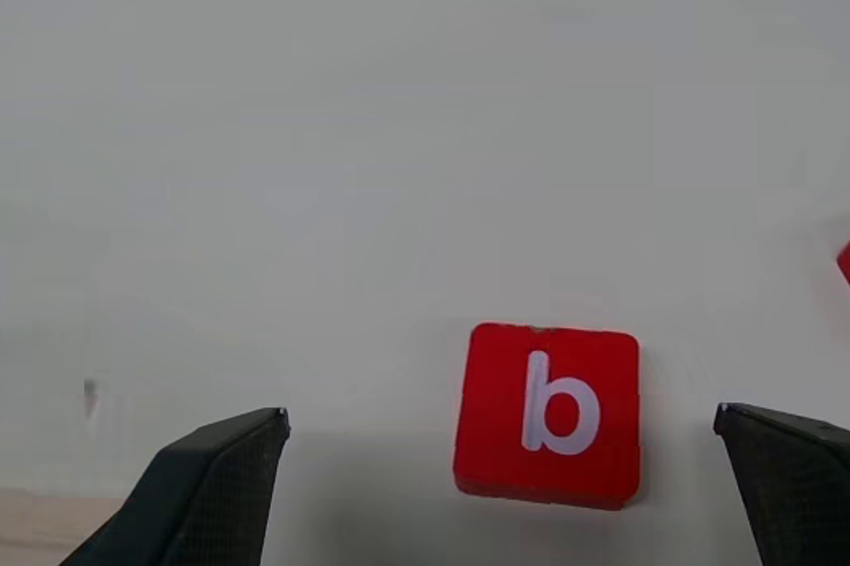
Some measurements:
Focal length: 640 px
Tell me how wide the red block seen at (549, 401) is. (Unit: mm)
roughly 32 millimetres
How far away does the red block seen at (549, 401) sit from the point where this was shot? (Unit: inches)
roughly 4.7 inches
